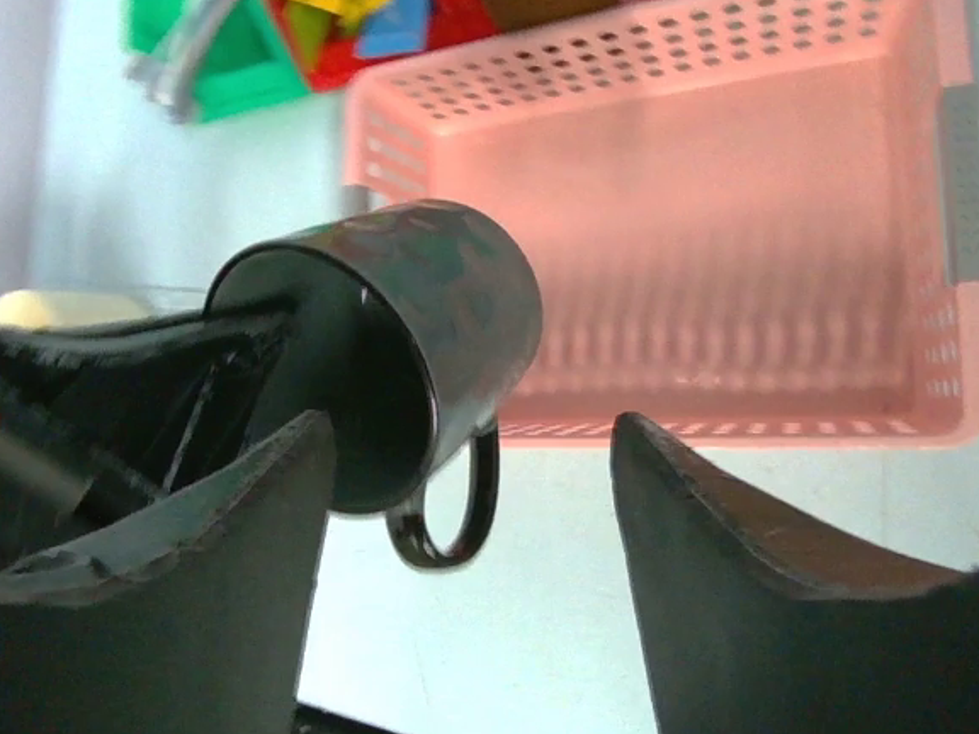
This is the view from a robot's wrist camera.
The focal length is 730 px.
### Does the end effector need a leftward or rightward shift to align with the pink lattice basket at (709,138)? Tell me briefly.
Right for the pink lattice basket at (709,138).

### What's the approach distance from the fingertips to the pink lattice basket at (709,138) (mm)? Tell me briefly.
Roughly 265 millimetres.

